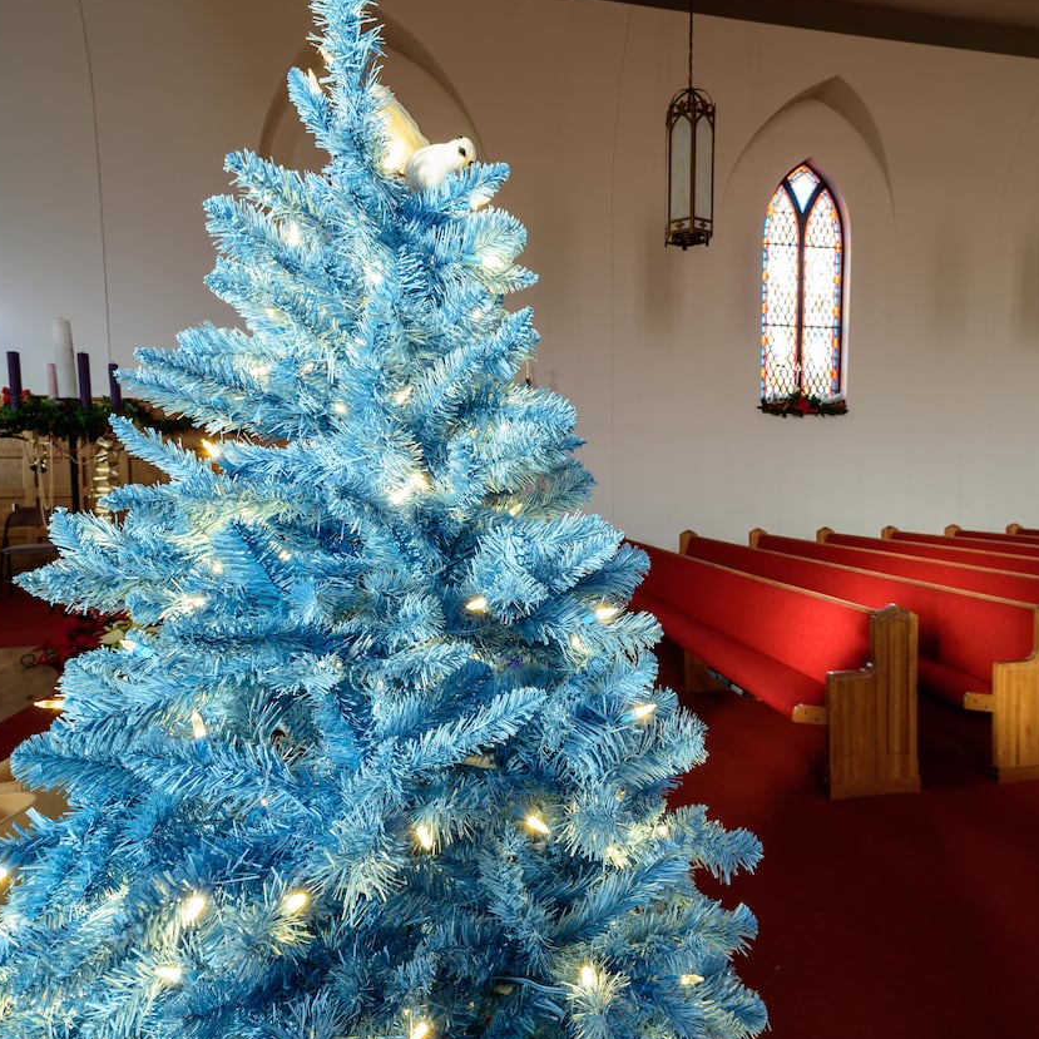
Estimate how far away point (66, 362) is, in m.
3.248
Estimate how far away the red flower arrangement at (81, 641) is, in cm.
244.5
